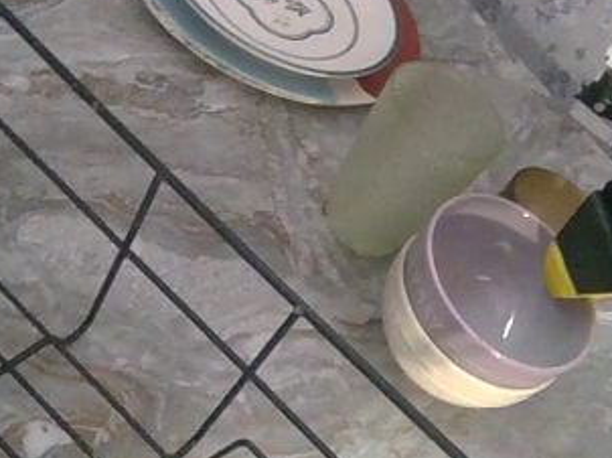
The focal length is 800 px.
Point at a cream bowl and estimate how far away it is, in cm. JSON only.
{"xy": [436, 361], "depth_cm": 43.1}
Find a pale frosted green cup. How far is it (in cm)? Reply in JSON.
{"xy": [416, 155], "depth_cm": 46.1}
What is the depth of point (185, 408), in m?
0.41
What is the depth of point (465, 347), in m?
0.41
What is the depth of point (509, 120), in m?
0.71
